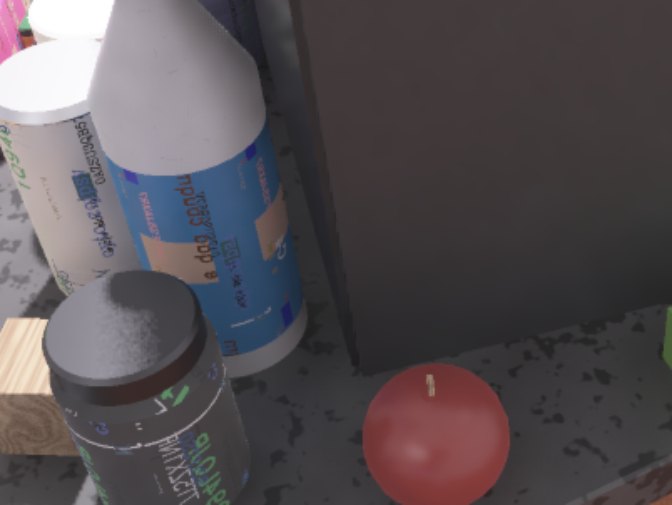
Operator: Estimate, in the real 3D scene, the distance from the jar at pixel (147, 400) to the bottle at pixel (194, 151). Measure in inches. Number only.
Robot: 3.9
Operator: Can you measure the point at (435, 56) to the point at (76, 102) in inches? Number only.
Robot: 6.8
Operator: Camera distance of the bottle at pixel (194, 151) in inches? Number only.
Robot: 17.7
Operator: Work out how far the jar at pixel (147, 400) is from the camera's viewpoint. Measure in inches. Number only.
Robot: 16.7
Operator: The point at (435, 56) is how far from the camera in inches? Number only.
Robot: 16.4
